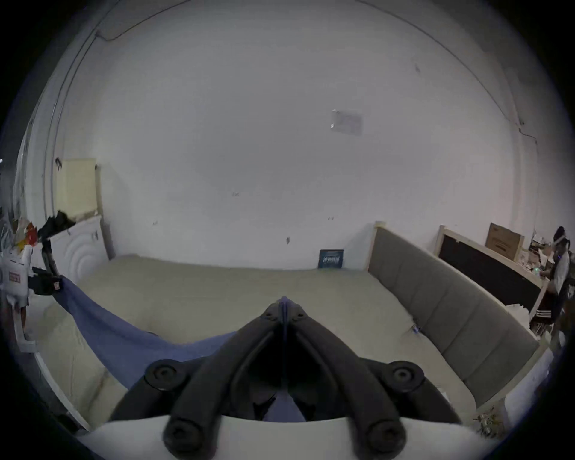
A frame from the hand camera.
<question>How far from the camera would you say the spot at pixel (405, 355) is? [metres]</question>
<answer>0.414m</answer>
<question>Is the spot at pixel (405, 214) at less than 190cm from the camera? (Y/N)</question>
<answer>Y</answer>
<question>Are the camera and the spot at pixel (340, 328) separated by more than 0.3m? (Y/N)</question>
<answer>Y</answer>
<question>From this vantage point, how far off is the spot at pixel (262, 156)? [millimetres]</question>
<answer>959mm</answer>
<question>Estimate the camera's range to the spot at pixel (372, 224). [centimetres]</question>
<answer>112.5cm</answer>
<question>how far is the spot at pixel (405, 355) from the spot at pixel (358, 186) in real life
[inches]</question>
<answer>38.7in</answer>
